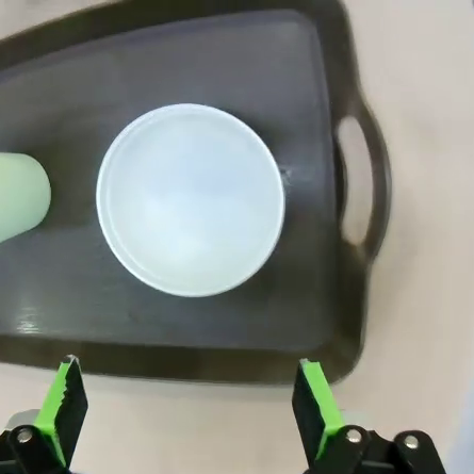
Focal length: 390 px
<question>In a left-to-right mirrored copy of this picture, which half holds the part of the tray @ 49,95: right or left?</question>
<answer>Right.</answer>
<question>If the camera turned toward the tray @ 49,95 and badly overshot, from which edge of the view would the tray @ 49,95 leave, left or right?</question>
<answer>Right.</answer>
